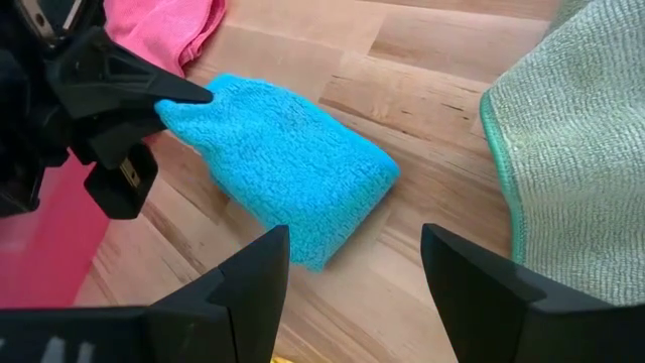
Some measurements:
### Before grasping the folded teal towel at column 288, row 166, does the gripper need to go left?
yes

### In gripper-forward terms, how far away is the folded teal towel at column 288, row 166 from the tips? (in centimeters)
8.6cm

